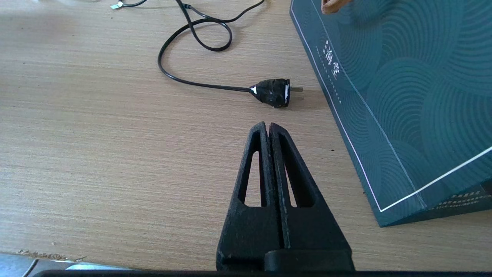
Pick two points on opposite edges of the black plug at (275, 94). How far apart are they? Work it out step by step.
Physical size ≈ 2.9 cm
Opposite edges: (275, 79), (275, 107)
Size in pixels = 107 − 79 = 28 px
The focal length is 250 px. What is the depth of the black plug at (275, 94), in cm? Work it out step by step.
Depth = focal length × physical size ÷ size in pixels = 250 × 2.9 ÷ 28 = 25.9 cm
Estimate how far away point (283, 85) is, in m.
0.255
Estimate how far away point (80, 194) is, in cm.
21.9
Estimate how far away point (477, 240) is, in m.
0.198
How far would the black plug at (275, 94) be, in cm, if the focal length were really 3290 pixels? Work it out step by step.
Depth = focal length × physical size ÷ size in pixels = 3290 × 2.9 ÷ 28 = 340.8 cm
